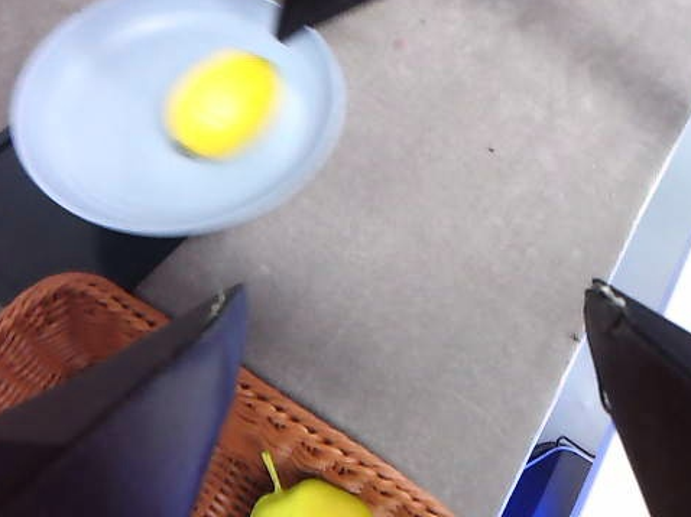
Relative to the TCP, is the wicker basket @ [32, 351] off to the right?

Nope

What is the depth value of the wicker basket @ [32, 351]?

0.385 m

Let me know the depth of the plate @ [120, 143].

0.498 m

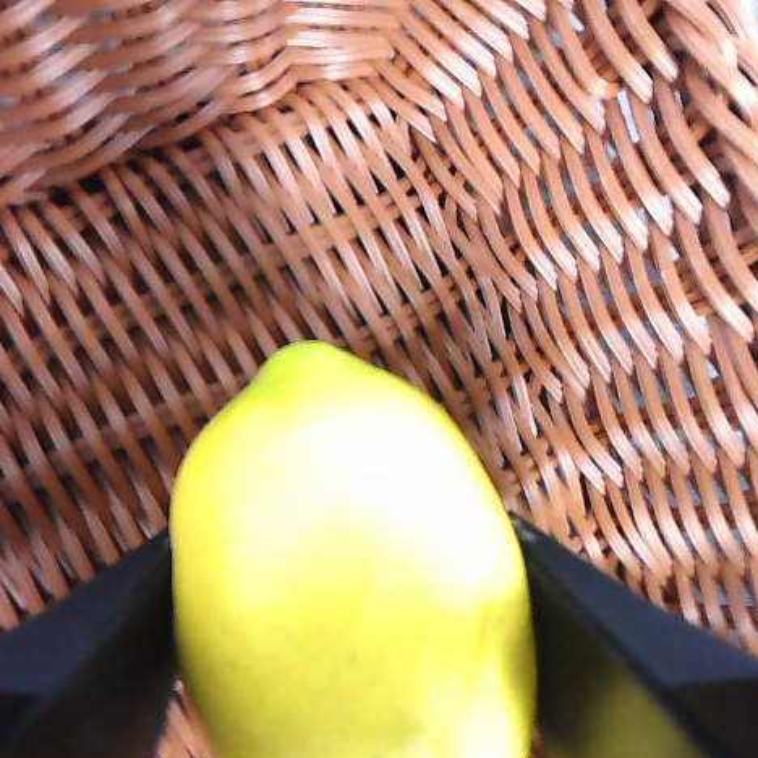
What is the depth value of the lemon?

0.092 m

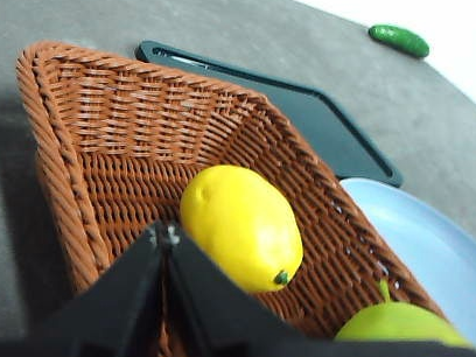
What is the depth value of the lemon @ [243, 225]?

0.252 m

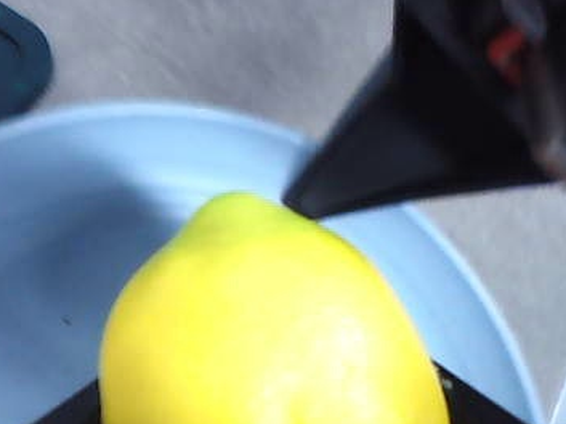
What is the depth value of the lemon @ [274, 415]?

0.089 m

